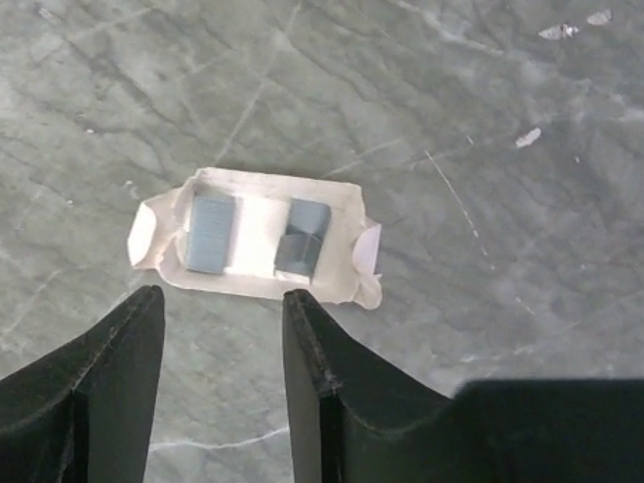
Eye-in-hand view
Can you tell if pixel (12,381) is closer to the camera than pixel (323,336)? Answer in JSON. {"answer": true}
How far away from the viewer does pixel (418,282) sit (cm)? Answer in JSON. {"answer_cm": 21.5}
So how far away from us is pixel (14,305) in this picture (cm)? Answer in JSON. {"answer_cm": 20.4}
